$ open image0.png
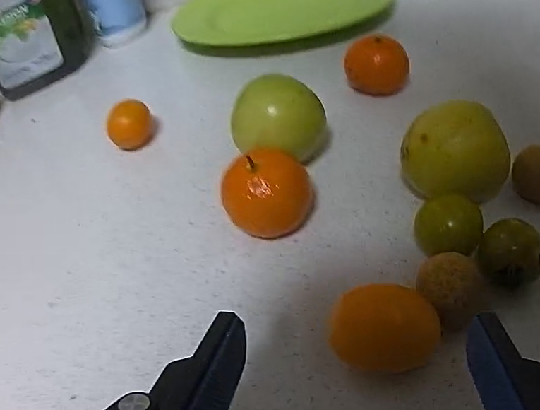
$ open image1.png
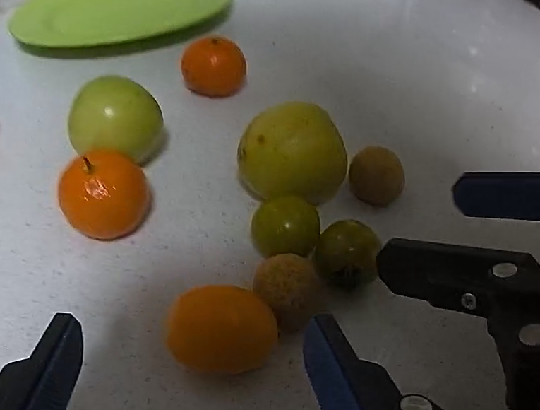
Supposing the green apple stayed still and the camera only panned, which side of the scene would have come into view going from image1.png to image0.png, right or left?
left

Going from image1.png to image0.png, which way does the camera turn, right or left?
left

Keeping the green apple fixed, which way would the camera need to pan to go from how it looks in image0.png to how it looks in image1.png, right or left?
right

